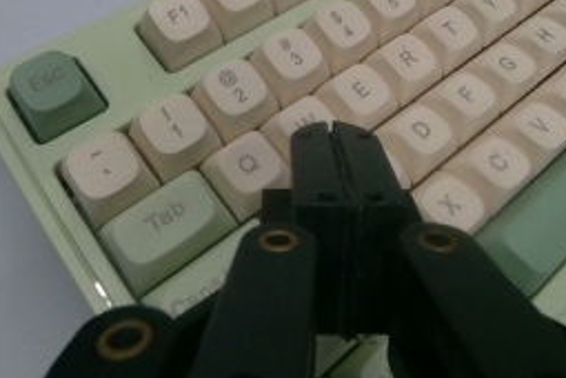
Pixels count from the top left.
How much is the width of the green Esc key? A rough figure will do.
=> 19mm
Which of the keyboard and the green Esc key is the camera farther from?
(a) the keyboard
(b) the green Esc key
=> a
